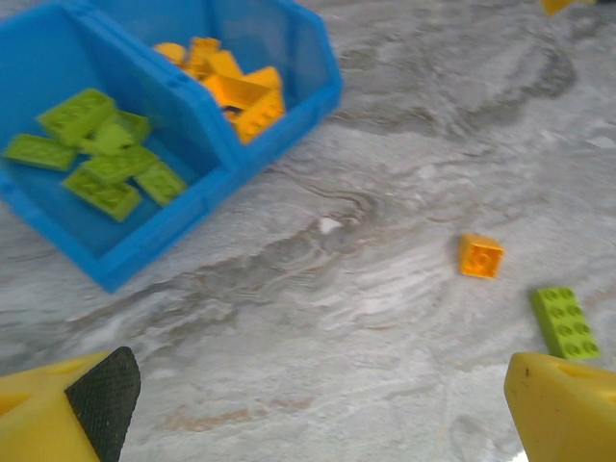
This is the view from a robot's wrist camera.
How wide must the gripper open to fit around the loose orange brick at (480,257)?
4.0 centimetres
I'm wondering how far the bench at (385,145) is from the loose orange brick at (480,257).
16.4 centimetres
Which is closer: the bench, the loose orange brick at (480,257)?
the loose orange brick
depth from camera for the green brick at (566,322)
32.9 centimetres
